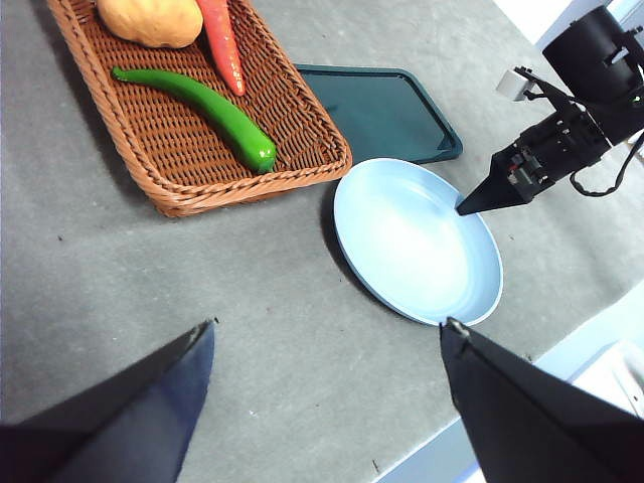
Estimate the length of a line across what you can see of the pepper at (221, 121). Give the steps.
Actual size ≈ 14.1 cm
Opposite edges: (141, 68), (275, 158)
Size in pixels = √((275 − 141)² + (158 − 68)²) = 161 px
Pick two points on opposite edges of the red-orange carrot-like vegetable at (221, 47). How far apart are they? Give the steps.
Actual size ≈ 2.5 cm
Opposite edges: (211, 50), (235, 43)
Size in pixels = √((235 − 211)² + (50 − 43)²) = 25 px
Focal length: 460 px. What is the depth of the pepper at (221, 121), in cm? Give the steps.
Depth = focal length × actual size / size in pixels = 460 × 14.1 / 161 = 40.3 cm
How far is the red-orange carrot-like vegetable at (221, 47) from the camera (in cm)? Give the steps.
Depth = focal length × actual size / size in pixels = 460 × 2.5 / 25 = 46.0 cm
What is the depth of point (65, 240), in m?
0.32
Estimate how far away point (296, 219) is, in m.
0.43
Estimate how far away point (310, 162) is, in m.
0.43
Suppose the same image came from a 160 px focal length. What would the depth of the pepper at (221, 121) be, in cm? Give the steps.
Depth = focal length × actual size / size in pixels = 160 × 14.1 / 161 = 14.0 cm
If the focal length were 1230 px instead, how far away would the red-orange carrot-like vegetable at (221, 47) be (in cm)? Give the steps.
Depth = focal length × actual size / size in pixels = 1230 × 2.5 / 25 = 123.0 cm
